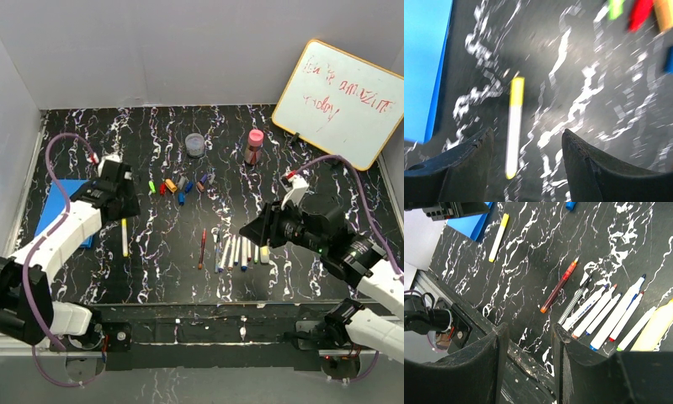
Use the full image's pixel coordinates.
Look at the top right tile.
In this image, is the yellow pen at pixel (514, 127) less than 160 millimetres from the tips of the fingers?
yep
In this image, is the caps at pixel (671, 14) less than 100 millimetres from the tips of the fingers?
nope
